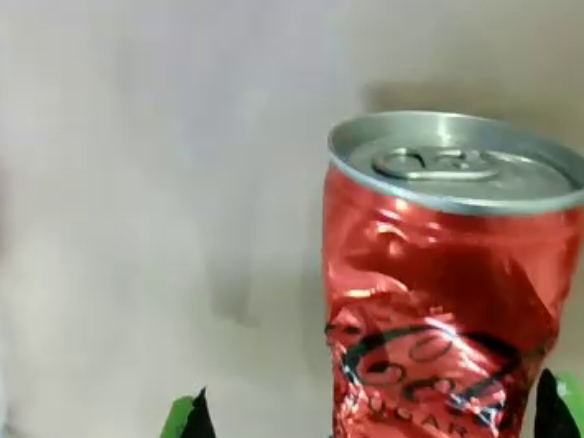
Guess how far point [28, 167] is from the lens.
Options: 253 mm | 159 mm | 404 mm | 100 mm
159 mm
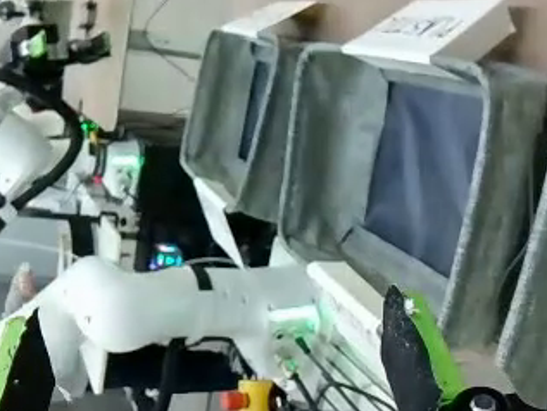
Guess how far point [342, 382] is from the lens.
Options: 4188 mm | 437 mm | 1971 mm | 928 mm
928 mm
